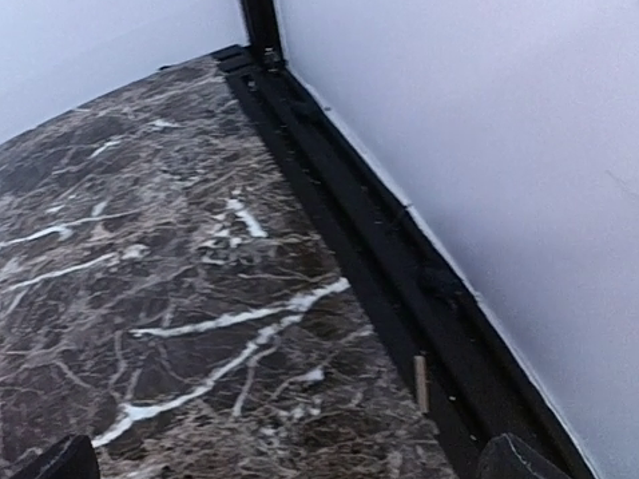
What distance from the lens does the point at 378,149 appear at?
1.093 feet

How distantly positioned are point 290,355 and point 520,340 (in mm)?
128

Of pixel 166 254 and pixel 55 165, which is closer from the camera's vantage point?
pixel 166 254

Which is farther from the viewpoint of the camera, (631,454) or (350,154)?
(350,154)

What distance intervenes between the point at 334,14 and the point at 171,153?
15.8 cm

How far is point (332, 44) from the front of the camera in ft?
1.114

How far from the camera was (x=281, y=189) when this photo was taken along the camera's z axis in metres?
0.283

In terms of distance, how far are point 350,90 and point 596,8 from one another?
0.236 m

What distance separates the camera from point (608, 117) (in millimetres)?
132

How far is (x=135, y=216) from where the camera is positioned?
0.929ft

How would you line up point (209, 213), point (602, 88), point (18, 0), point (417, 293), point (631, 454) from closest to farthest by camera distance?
point (602, 88), point (631, 454), point (417, 293), point (209, 213), point (18, 0)

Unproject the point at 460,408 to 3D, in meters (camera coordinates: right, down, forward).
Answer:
(0.067, 0.079, 0.198)

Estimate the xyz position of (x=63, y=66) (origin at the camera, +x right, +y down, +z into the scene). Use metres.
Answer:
(-0.254, -0.174, 0.386)

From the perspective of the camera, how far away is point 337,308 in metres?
0.228

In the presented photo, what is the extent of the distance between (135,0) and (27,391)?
36.0 centimetres

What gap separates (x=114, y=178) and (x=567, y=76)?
0.293 meters

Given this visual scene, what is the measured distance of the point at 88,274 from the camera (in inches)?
10.08

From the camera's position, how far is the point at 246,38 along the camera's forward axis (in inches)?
18.15

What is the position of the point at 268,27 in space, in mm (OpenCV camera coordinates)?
(-51, -220, 439)

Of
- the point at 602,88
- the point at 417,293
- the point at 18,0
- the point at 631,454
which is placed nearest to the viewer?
the point at 602,88

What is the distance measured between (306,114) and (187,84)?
0.364 feet

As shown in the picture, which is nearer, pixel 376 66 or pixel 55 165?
pixel 376 66

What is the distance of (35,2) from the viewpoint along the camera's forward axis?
0.329m
